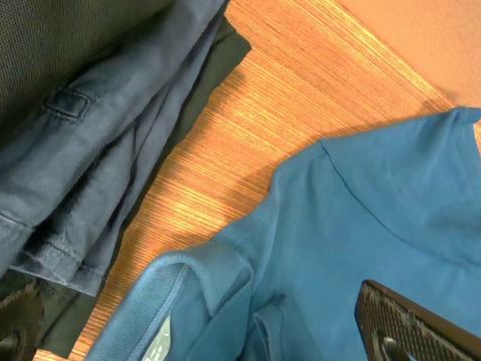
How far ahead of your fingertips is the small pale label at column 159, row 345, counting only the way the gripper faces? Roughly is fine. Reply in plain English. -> 0.09 m.
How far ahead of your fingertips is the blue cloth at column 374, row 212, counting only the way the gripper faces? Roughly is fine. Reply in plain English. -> 0.20 m.
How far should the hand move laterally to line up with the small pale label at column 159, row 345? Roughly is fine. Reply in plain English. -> 0.03 m left, more or less.
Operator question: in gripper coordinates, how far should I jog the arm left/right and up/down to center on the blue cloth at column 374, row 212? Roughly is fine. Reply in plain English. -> The gripper should go 0.17 m right and 0.09 m down.
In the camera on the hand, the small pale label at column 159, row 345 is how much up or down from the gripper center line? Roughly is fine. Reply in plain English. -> Move 0.14 m down.
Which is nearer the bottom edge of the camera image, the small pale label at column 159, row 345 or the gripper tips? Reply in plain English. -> The small pale label at column 159, row 345 is nearer the bottom of the camera image than the gripper tips.
